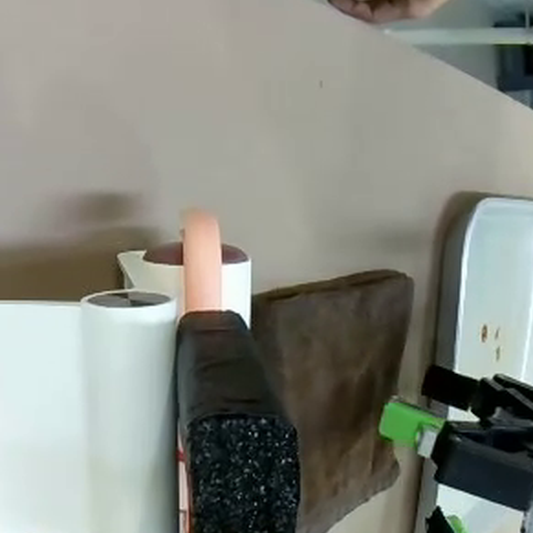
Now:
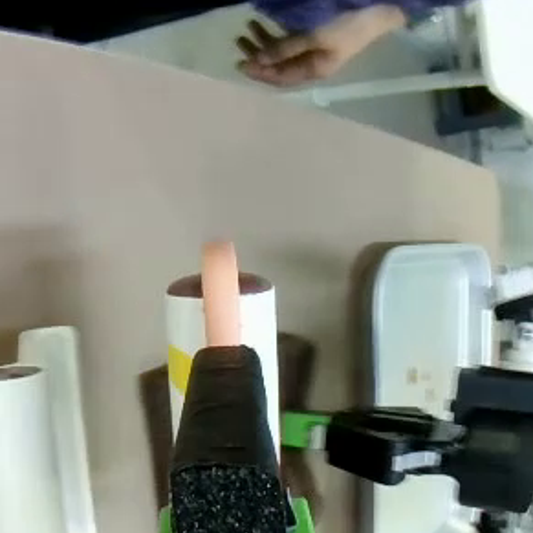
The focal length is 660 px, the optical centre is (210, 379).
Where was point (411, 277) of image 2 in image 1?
[494, 231]
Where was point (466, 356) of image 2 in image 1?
out of view
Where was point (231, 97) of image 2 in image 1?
[339, 27]
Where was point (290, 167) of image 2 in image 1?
[389, 106]
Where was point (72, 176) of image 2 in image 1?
[178, 91]
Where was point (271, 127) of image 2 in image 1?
[375, 62]
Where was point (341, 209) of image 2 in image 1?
[433, 155]
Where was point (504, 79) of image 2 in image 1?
out of view
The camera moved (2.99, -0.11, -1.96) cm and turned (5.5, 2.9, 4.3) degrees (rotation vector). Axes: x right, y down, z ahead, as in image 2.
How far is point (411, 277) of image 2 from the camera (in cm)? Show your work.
In image 1: (494, 231)
Lens distortion: too large to triangulate
Estimated depth ≈ 61.7 cm
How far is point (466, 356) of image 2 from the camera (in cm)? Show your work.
In image 1: out of view, so can't triangulate
Estimated depth ≈ 75.4 cm
